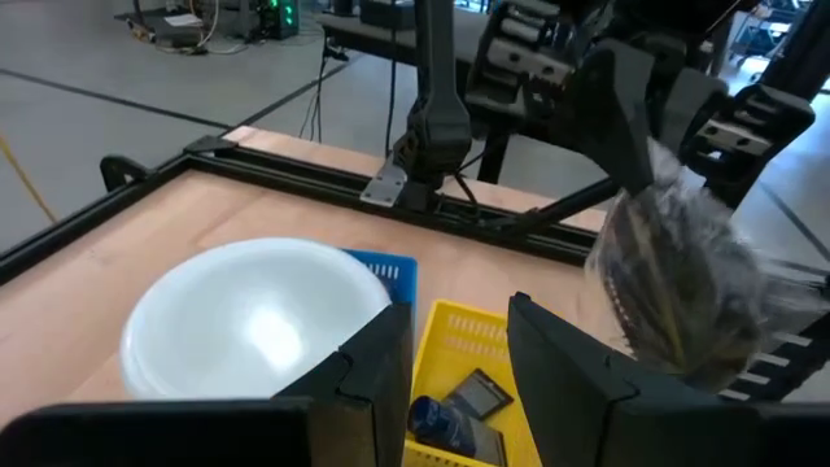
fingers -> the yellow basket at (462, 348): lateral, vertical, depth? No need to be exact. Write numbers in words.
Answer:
Right by three centimetres; down by nineteen centimetres; forward by twenty-six centimetres
